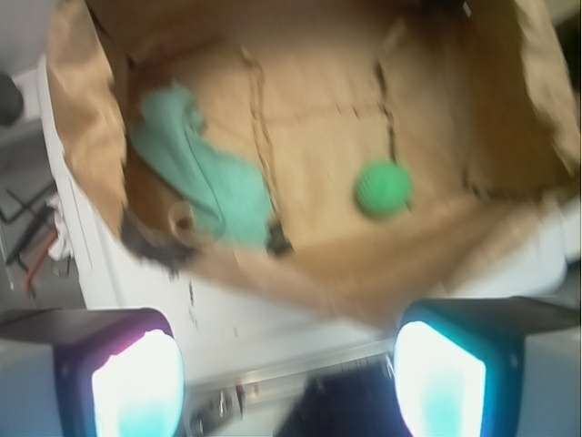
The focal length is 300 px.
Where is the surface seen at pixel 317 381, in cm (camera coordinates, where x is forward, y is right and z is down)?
(23.3, 3.3, 12.6)

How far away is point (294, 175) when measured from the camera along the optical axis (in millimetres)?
239

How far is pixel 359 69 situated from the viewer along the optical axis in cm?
23.4

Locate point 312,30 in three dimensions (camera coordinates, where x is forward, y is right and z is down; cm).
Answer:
(23.1, 2.9, -15.2)

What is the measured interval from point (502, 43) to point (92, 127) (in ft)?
0.823

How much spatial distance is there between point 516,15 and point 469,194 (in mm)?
126

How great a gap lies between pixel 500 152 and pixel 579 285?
151 millimetres

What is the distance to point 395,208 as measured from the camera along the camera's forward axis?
0.231 m

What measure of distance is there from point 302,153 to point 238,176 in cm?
5.4

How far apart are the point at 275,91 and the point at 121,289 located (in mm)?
199

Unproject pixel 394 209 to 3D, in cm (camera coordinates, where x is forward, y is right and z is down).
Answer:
(23.2, 9.1, -1.0)

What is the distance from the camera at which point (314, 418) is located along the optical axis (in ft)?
0.756

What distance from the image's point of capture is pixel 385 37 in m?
0.231

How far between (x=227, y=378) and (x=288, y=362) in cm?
5.0

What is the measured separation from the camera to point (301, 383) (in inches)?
9.19

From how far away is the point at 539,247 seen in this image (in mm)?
237

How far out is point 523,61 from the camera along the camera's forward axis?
0.558 feet

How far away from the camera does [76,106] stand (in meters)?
0.125
